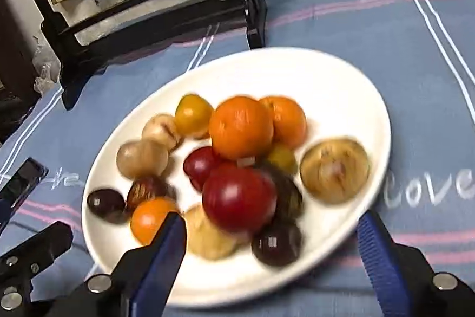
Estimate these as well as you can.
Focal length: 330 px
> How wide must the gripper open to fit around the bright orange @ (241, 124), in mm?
42
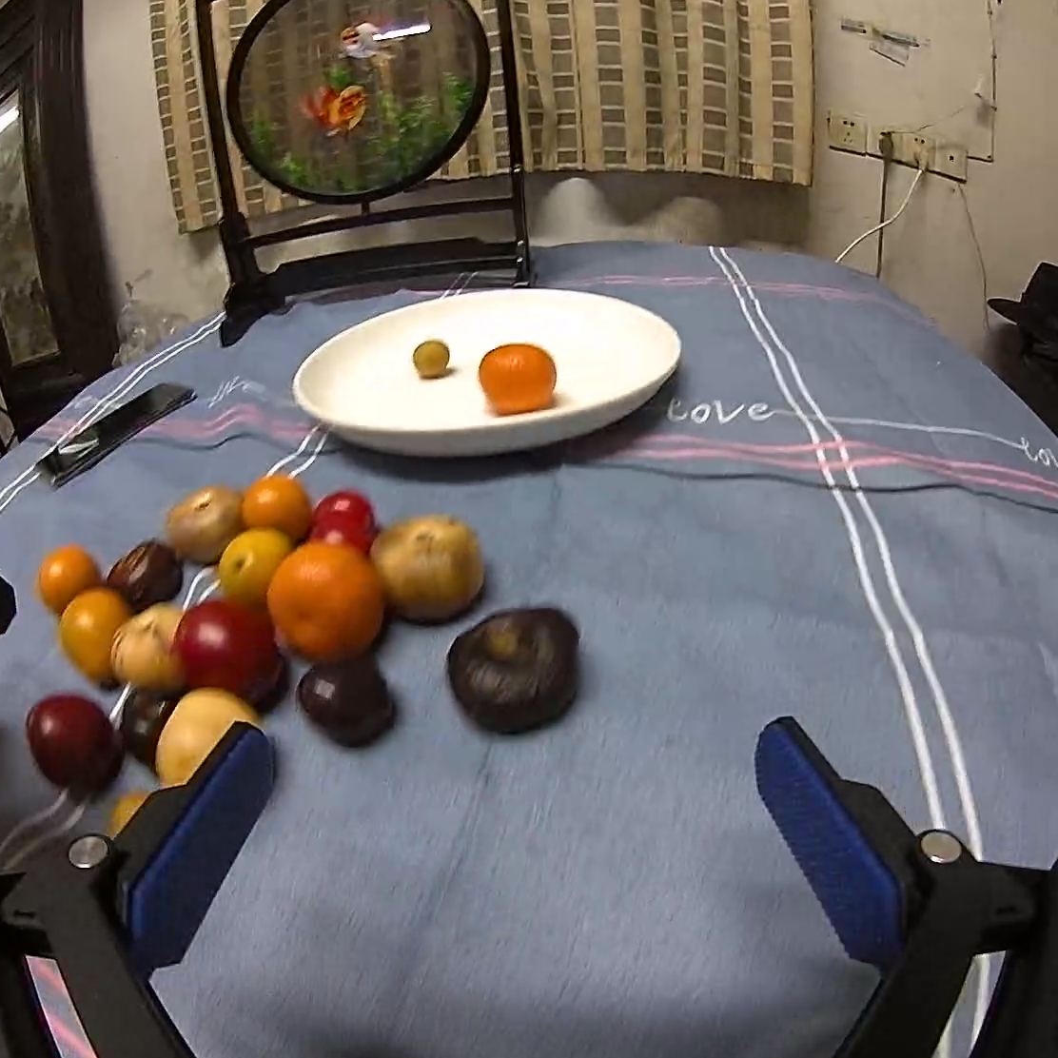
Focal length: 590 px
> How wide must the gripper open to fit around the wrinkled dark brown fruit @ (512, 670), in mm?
42
